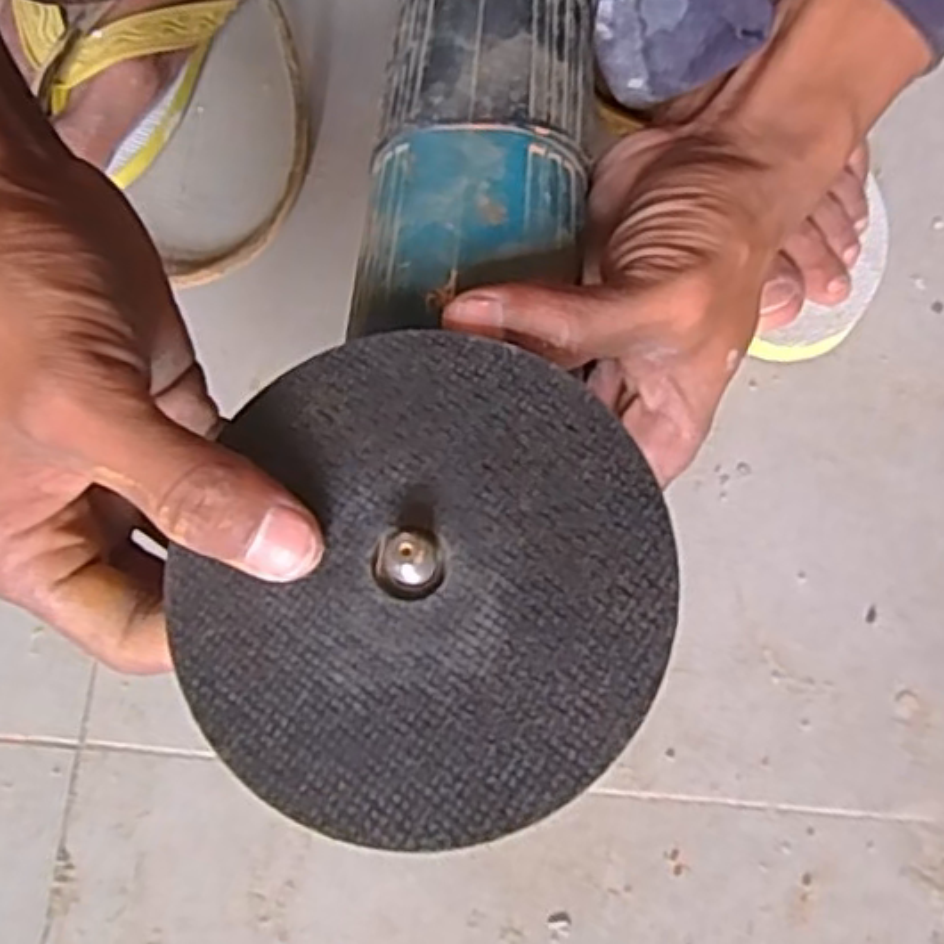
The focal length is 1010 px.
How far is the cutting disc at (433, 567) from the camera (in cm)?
20.9
